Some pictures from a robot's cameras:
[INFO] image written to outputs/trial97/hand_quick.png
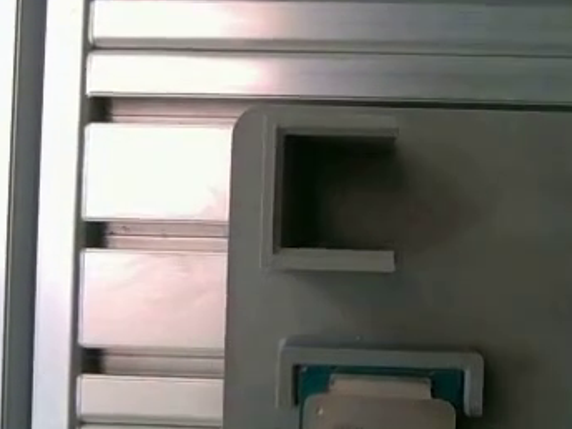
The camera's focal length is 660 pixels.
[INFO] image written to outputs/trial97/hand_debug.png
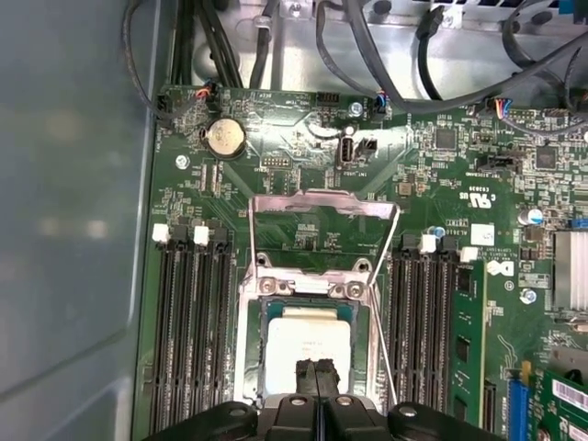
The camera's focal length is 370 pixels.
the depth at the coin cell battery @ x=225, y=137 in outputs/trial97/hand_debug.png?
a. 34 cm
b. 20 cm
b. 20 cm
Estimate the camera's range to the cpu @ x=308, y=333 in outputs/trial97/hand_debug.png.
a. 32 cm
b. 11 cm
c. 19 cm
c. 19 cm
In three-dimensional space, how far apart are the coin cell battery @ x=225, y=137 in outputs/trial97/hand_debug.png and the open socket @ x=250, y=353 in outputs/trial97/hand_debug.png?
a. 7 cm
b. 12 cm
b. 12 cm
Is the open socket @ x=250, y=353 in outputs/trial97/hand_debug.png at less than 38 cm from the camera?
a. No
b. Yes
b. Yes
